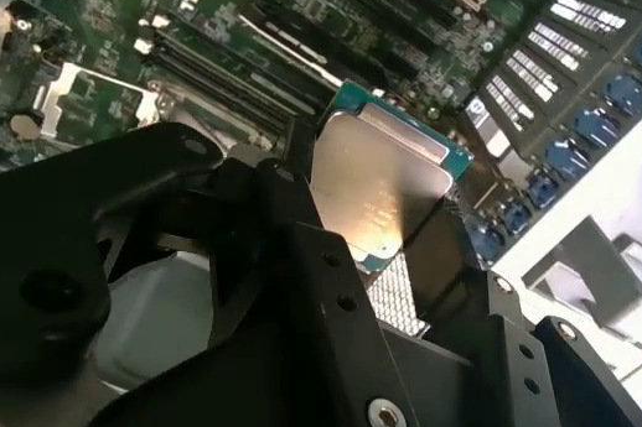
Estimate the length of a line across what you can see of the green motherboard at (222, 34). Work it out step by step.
True size ≈ 33.9 cm
Opposite edges: (9, 34), (517, 34)
Size in the image = 517 - 9 = 508 px
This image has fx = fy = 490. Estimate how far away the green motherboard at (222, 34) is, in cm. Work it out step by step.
Depth = focal length * true size / size in the image = 490 * 33.9 / 508 = 32.7 cm
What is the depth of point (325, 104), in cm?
35.0
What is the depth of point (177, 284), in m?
0.389
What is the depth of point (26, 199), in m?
0.072
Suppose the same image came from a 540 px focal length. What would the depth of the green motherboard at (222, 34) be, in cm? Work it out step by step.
Depth = focal length * true size / size in the image = 540 * 33.9 / 508 = 36.0 cm
